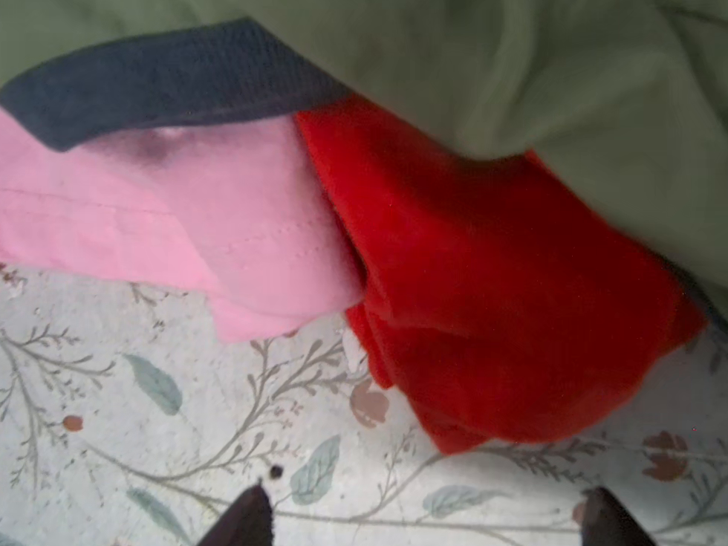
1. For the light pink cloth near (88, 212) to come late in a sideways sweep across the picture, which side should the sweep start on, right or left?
Right.
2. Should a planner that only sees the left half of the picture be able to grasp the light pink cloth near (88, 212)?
Yes.
